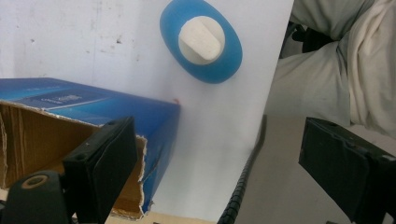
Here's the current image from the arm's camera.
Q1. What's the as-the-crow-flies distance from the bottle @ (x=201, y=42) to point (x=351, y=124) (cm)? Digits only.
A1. 46.7

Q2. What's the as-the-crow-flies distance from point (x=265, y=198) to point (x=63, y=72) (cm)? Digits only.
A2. 106.8

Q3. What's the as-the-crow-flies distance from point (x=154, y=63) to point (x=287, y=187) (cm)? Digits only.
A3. 100.5

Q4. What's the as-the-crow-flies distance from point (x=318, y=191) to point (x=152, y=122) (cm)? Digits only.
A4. 112.0

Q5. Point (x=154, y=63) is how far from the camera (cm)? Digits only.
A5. 33.7

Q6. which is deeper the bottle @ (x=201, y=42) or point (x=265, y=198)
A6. point (x=265, y=198)

